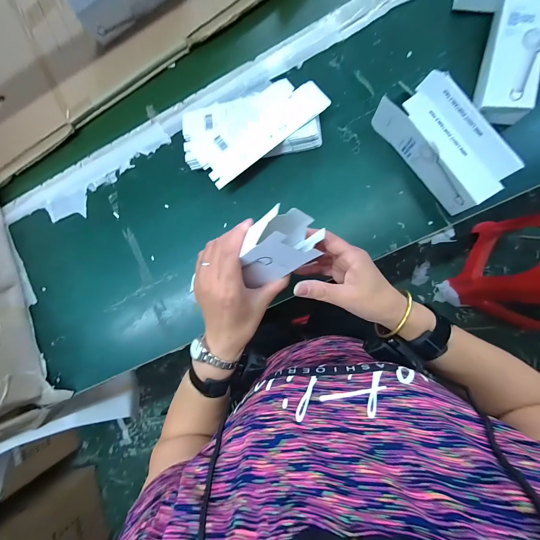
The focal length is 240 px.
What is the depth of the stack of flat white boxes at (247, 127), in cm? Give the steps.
Opposite edges: (192, 170), (311, 81)
True size ≈ 26.8 cm
Apparent size = √((311 − 192)² + (170 − 81)²) = 149 px
Depth = focal length × true size ÷ apparent size = 240 × 26.8 ÷ 149 = 43.2 cm
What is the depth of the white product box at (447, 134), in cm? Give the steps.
Opposite edges: (384, 96), (477, 205)
True size ≈ 21.9 cm
Apparent size = √((477 − 384)² + (205 − 96)²) = 143 px
Depth = focal length × true size ÷ apparent size = 240 × 21.9 ÷ 143 = 36.8 cm
